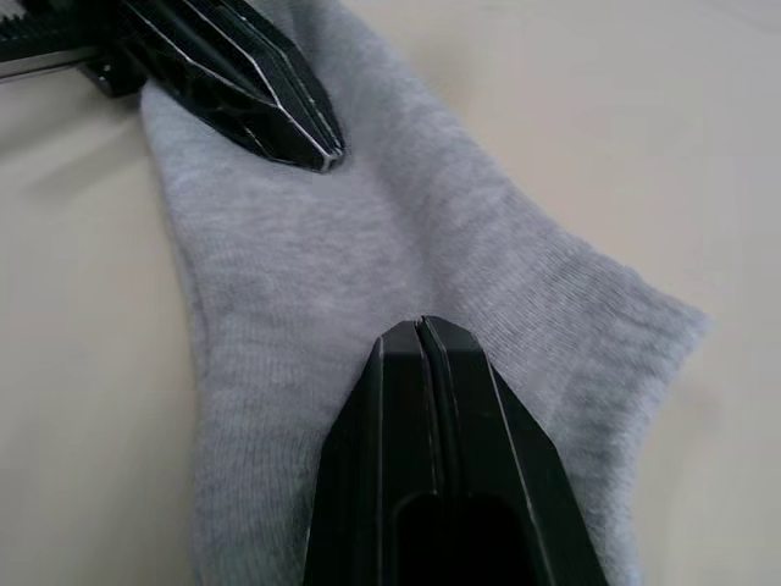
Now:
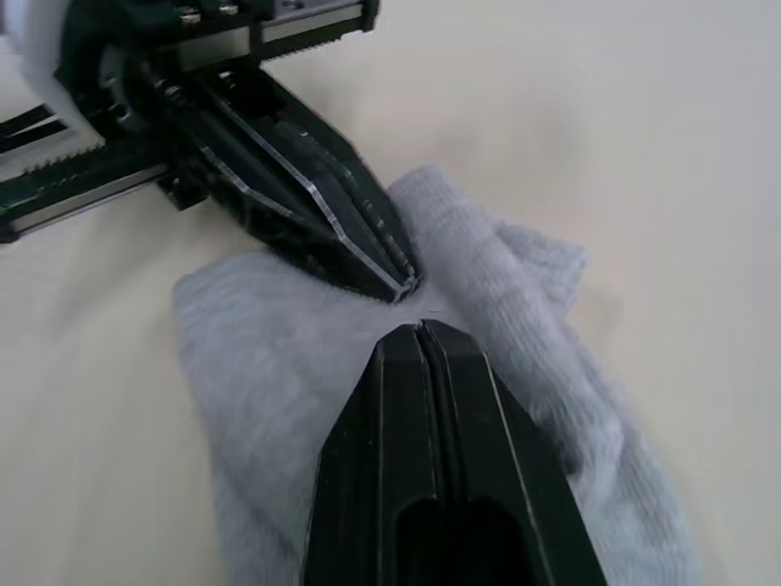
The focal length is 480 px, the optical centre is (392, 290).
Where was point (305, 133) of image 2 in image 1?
moved
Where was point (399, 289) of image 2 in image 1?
moved
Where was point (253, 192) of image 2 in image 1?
moved
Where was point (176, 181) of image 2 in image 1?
moved
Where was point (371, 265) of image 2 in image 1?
moved
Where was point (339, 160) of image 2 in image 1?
moved
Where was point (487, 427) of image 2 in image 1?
on the gripper
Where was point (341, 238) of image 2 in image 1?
moved
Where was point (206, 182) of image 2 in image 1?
moved
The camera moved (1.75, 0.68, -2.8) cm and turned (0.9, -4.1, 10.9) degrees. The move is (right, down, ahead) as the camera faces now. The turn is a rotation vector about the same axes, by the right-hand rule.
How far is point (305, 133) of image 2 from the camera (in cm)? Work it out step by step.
In image 1: it moved, so can't triangulate
Depth by eye: about 12.2 cm
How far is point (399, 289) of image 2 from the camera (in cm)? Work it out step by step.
In image 1: it moved, so can't triangulate
Depth by eye: about 11.1 cm
